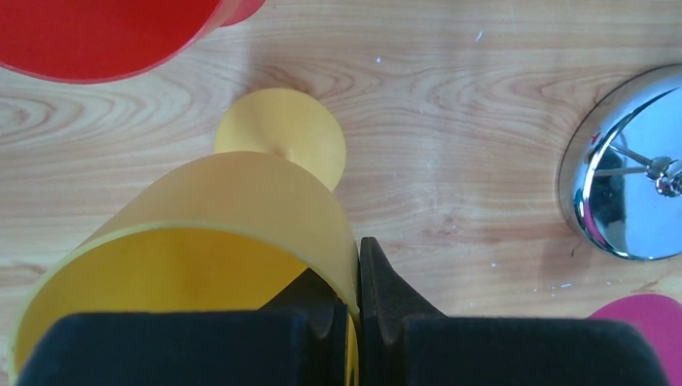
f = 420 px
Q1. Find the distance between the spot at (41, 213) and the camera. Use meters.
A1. Maybe 0.289 meters.

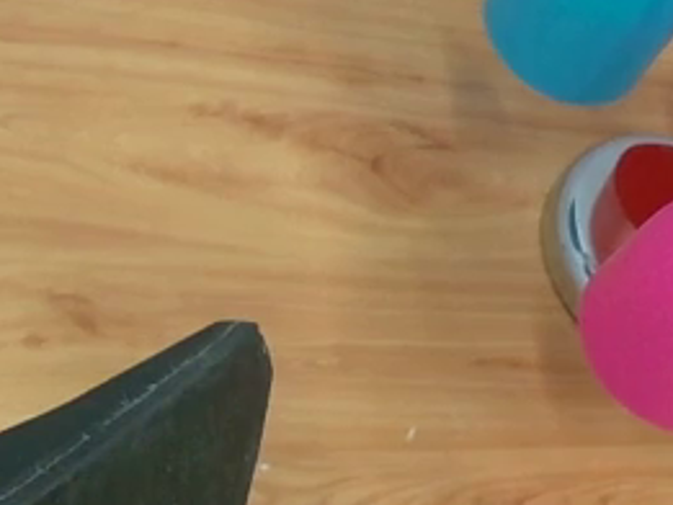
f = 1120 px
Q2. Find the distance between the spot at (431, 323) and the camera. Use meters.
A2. Maybe 0.518 meters.

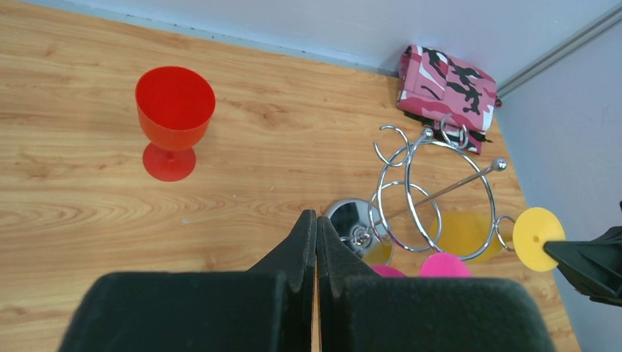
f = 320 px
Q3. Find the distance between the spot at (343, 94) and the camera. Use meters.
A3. Maybe 0.682 meters.

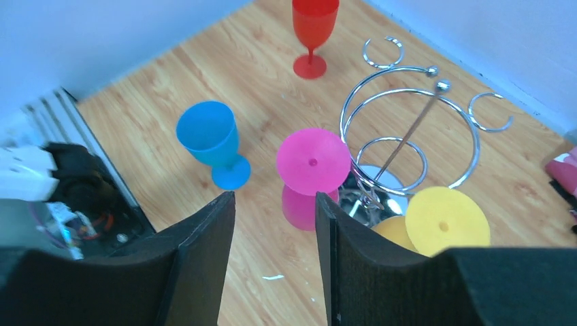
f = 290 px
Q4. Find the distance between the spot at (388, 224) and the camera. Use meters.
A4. Maybe 0.360 meters.

